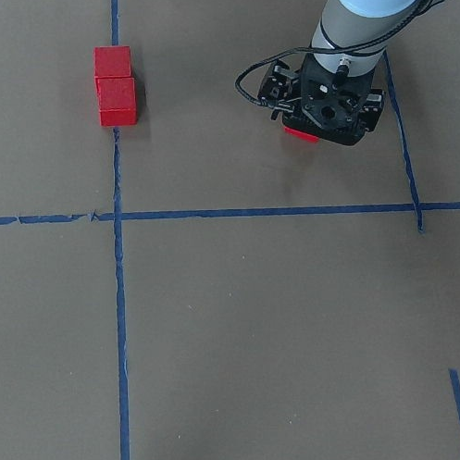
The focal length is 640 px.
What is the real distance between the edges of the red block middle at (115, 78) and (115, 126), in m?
0.07
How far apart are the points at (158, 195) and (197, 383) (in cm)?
23.8
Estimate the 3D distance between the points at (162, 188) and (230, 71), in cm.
20.7
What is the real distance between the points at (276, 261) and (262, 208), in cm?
7.2
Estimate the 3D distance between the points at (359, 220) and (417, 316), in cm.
13.6
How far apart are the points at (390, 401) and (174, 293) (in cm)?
28.3
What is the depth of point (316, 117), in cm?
67.7
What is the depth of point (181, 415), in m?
0.74
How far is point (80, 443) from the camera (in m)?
0.73
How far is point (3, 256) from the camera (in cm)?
80.8
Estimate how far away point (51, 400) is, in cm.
74.2
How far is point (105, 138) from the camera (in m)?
0.88
